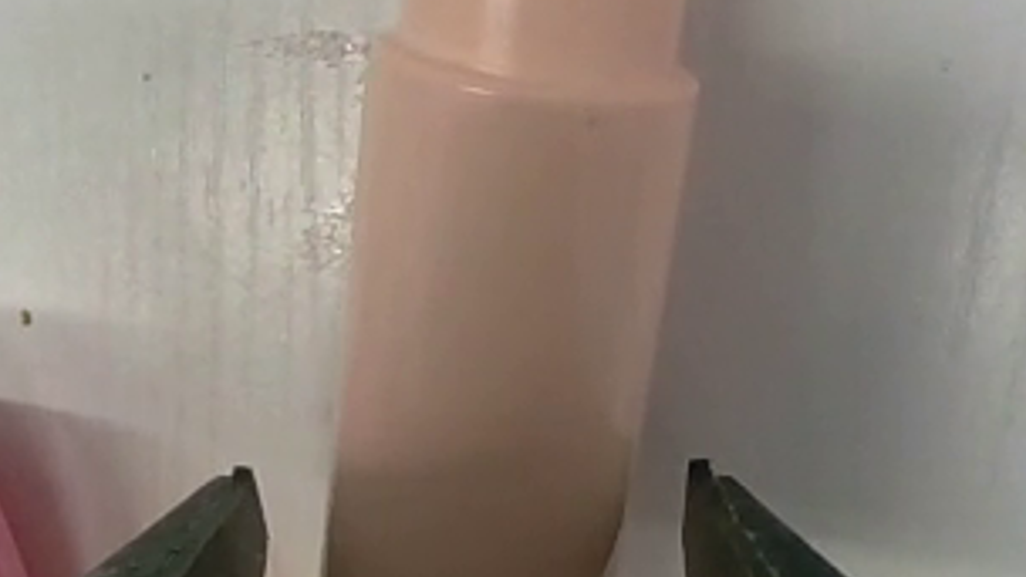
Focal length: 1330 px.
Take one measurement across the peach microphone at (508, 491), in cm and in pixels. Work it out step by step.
Actual size ≈ 3.1 cm
Endpoints: (333, 466), (626, 509)
Size in the image = √((626 - 333)² + (509 - 466)²) = 296 px
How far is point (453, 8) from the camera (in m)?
0.118
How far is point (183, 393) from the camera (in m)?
0.168
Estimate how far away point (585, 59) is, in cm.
11.8
